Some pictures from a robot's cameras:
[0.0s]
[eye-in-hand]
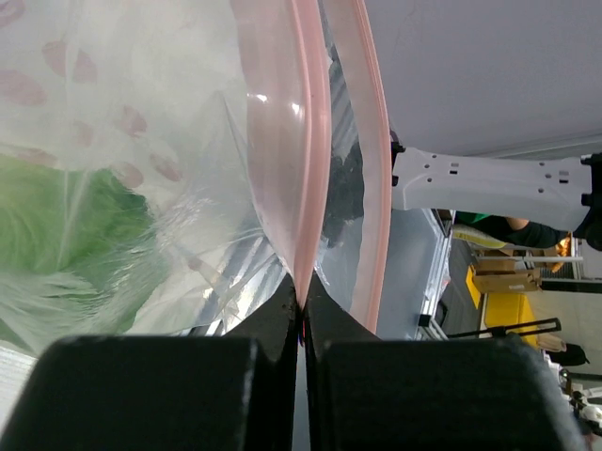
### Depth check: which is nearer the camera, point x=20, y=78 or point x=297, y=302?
Between point x=20, y=78 and point x=297, y=302, the one more in the foreground is point x=297, y=302.

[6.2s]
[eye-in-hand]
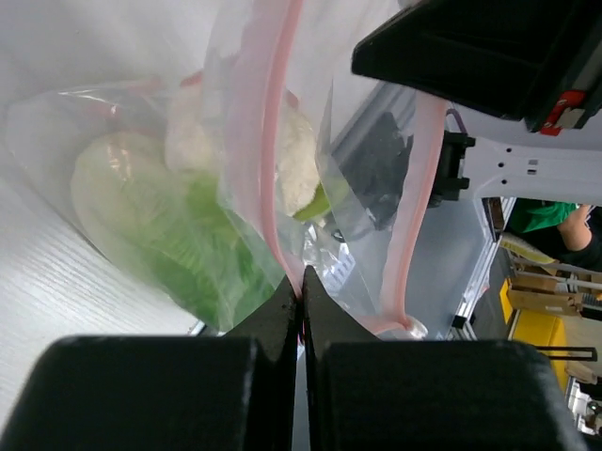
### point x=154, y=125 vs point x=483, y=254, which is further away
Of the pair point x=154, y=125 and point x=483, y=254, the one farther out is point x=483, y=254.

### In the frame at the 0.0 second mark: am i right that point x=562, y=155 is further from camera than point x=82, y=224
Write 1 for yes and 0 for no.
1

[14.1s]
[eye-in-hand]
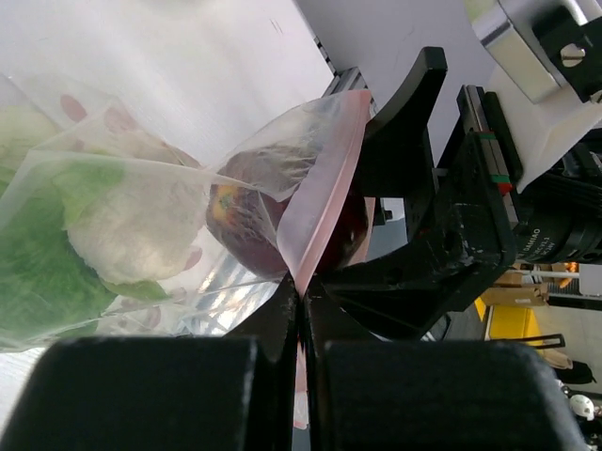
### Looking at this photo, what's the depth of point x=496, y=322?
The distance between the camera and point x=496, y=322 comes out to 404.5 centimeters.

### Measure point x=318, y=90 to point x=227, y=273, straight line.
As the crow flies, point x=318, y=90 to point x=227, y=273 is 36.1 centimeters.

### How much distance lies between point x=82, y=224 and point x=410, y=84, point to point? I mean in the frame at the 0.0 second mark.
The Euclidean distance from point x=82, y=224 to point x=410, y=84 measures 61.0 centimeters.

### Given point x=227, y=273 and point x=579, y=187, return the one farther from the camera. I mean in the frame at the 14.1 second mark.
Comparing point x=579, y=187 and point x=227, y=273, the more distant object is point x=227, y=273.

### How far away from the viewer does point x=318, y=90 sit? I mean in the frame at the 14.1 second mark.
Along the camera's viewing axis, point x=318, y=90 is 61.9 centimeters out.

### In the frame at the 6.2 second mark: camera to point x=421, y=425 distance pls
Measured from the camera, point x=421, y=425 is 3.0 centimeters away.

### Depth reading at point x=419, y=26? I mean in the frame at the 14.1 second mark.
Along the camera's viewing axis, point x=419, y=26 is 59.7 centimeters out.

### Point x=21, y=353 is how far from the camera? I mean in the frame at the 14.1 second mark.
From where the picture was taken, point x=21, y=353 is about 30.6 centimeters away.

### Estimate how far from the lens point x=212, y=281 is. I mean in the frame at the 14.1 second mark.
Along the camera's viewing axis, point x=212, y=281 is 42.3 centimeters out.

